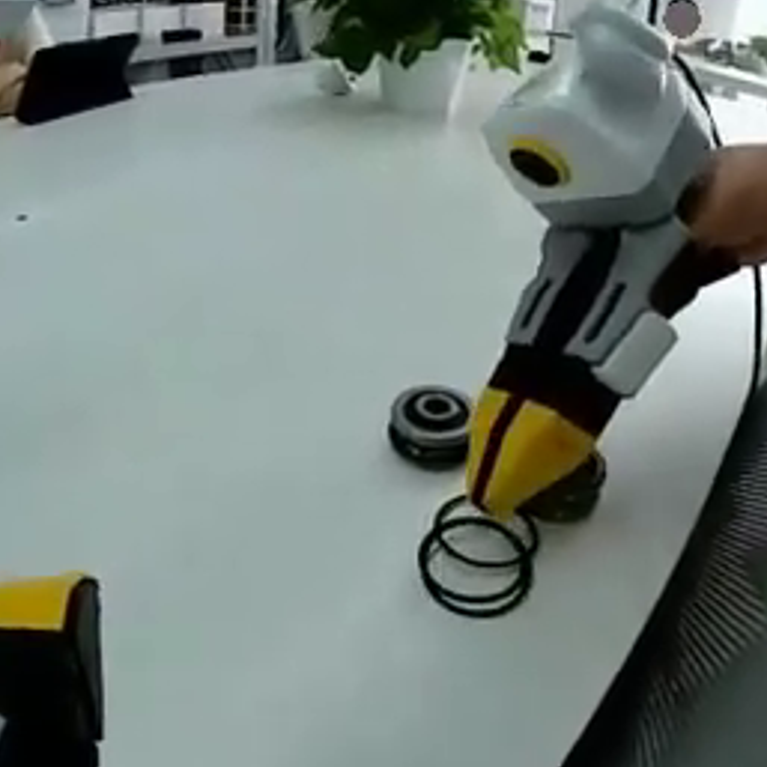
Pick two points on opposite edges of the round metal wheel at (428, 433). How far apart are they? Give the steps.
Actual size ≈ 3.9 cm
Endpoints: (428, 386), (428, 467)
Size in pixels = 467 - 386 = 81 px
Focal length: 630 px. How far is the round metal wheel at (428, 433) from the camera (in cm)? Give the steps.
Distance from the camera = focal length × actual size / size in pixels = 630 × 3.9 / 81 = 30.3 cm
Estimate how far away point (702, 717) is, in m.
0.183
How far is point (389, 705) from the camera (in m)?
0.178
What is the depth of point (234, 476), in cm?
26.4
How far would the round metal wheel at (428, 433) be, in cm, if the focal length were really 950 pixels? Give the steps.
Distance from the camera = focal length × actual size / size in pixels = 950 × 3.9 / 81 = 45.7 cm
